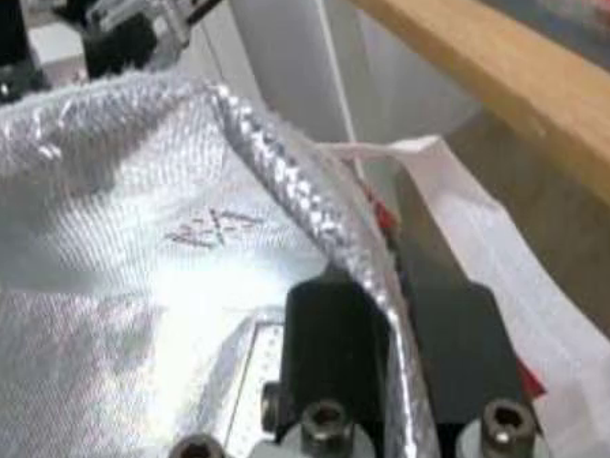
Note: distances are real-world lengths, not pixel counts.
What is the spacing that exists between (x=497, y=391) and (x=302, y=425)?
0.100 feet

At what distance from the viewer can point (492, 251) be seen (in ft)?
0.632

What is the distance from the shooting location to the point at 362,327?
11.3 centimetres

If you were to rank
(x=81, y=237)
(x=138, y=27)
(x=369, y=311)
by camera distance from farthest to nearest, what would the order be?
(x=138, y=27) > (x=81, y=237) > (x=369, y=311)

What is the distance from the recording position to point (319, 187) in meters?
0.124

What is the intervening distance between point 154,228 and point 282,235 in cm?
3.1

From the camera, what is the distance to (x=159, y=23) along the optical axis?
38.9 cm

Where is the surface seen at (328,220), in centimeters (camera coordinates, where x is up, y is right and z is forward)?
(0.1, 0.4, 12.0)

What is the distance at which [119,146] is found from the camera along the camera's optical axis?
0.481 feet

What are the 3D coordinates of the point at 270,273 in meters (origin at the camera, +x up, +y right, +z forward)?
(-0.008, -0.008, 0.159)

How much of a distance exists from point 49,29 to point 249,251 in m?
0.302

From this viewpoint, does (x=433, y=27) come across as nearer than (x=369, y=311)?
No

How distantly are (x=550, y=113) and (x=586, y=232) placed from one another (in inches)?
41.35

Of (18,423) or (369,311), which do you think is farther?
(18,423)

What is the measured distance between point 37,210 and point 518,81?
0.265m

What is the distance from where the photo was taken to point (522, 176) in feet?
4.751

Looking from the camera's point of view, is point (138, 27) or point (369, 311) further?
point (138, 27)

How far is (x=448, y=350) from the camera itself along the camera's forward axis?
4.28 inches

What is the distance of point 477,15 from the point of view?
0.409 metres

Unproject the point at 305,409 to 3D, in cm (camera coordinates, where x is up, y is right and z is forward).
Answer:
(-2.1, 0.0, 10.1)

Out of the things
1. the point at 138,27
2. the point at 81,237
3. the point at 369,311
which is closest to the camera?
the point at 369,311

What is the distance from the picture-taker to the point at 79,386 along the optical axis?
18.0 cm
